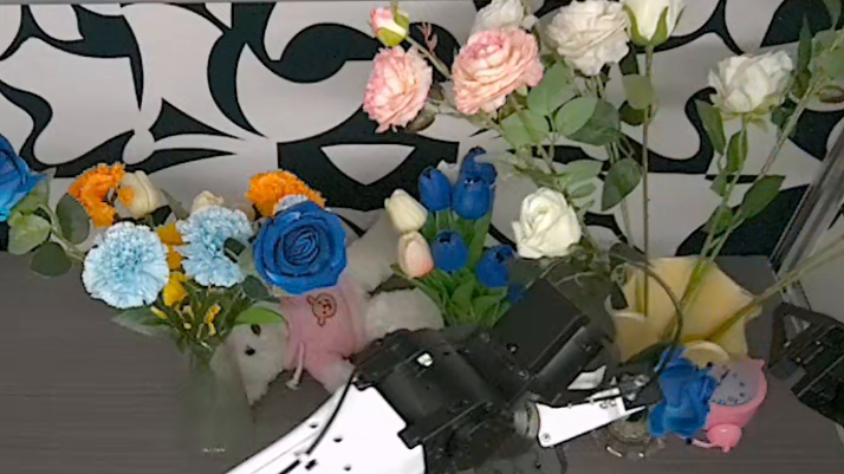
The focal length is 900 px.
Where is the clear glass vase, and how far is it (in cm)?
(213, 428), 100.4 cm
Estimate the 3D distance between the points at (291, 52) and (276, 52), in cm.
1.8
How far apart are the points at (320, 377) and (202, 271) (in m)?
0.36
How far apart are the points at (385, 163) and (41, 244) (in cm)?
57.3
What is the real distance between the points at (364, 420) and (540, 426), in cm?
20.3
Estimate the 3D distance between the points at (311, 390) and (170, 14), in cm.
45.7
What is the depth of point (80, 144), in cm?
113.0
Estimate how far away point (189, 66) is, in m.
1.05
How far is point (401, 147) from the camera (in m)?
1.16
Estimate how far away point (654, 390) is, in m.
0.66
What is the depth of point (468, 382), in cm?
52.6
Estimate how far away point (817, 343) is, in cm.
73.9
